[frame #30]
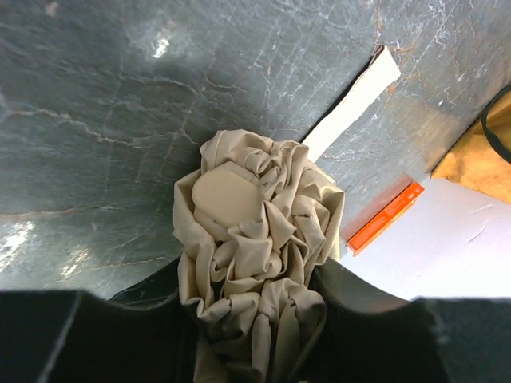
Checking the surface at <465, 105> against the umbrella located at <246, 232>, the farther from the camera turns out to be the surface at <465, 105>.
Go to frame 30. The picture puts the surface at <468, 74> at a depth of 267 millimetres.
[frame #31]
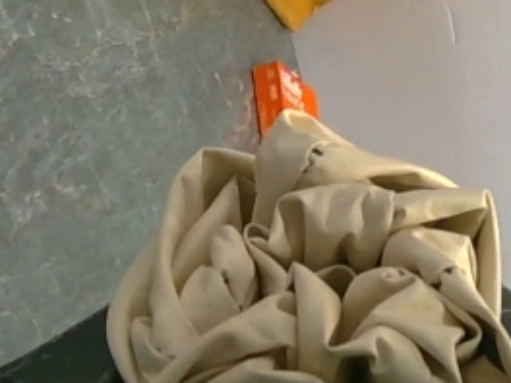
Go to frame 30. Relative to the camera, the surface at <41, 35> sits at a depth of 52 millimetres.
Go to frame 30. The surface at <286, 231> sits 89 millimetres from the camera.
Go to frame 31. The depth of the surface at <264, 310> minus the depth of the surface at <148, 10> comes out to -411 millimetres.
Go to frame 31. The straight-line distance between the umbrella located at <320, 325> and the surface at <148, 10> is 441 millimetres.
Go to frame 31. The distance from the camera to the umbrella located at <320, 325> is 85 millimetres.
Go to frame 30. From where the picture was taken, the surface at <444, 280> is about 712 millimetres away.
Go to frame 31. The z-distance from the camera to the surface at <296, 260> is 99 millimetres.
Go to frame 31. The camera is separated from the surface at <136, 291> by 108 millimetres.
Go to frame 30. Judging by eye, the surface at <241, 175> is 95 millimetres from the camera.
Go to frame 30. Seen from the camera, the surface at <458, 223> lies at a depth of 714 millimetres.
